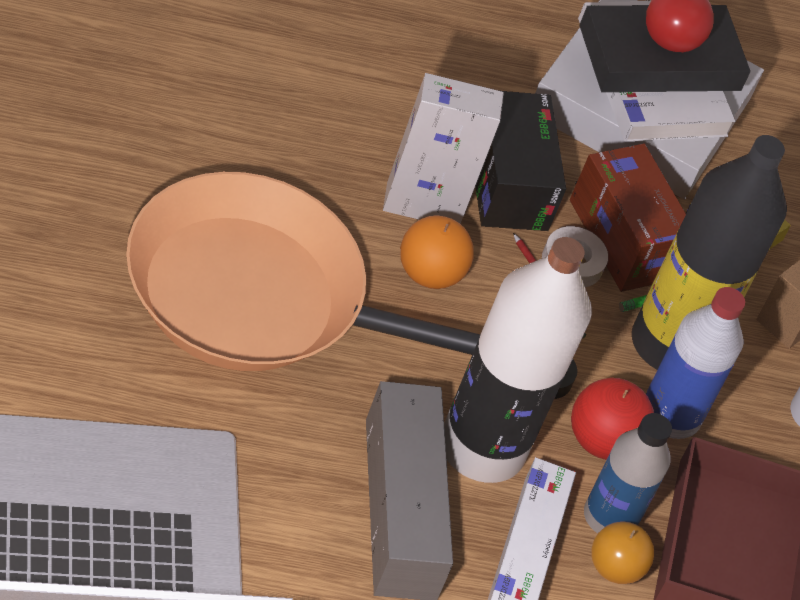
Tell me how far into the scene the bottle at [630, 474] sits, measured from the camera. Tell me briefly.
I'd estimate 9.0 feet.
The box at [628, 212] — depth? Tell me briefly.
Roughly 9.8 feet.
How far from the camera would you say the pan at [257, 274] is? Tell me briefly.
9.6 feet, roughly.
